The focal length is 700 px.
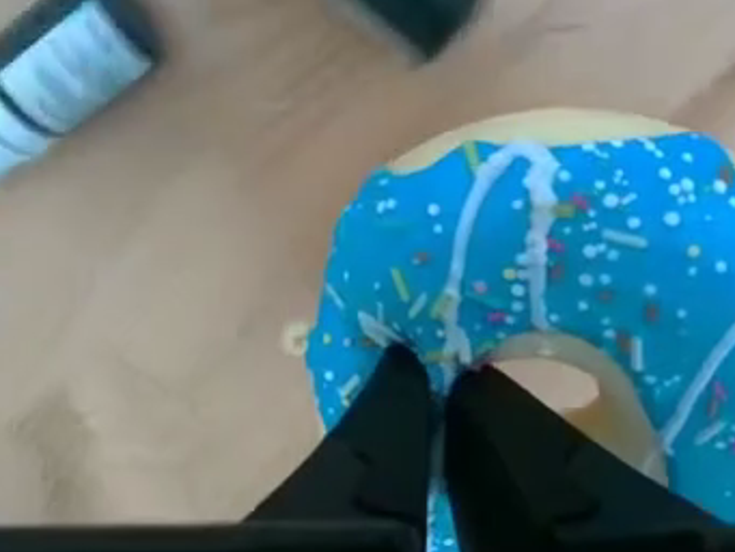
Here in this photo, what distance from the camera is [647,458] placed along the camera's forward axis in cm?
9.8

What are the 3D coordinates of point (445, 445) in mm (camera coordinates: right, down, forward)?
(10, 22, 93)

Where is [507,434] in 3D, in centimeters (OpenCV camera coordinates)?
(1.5, 1.7, 7.7)

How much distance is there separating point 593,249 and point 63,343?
0.111 metres

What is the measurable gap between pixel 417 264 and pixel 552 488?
4.0 centimetres

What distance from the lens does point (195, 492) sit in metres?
0.167

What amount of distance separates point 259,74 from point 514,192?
59 mm

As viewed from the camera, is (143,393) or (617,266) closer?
(617,266)

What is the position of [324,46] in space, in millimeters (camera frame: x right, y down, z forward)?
(-8, -42, 127)

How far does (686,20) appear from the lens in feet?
0.430

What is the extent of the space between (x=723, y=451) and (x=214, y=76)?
103 mm

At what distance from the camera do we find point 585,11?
0.422 ft

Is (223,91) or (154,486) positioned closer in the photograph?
(223,91)

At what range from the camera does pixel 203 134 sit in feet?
0.433

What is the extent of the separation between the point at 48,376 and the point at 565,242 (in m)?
0.114

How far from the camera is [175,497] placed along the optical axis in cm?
16.7

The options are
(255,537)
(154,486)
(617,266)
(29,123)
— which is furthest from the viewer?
(154,486)

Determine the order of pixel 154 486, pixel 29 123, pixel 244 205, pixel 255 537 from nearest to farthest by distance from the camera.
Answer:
pixel 255 537 → pixel 29 123 → pixel 244 205 → pixel 154 486

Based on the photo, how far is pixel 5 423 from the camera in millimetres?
154

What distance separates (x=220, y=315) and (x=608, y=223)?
0.086m

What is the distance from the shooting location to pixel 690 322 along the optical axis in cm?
9.2

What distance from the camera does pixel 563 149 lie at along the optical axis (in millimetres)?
92

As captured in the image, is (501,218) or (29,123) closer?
(501,218)
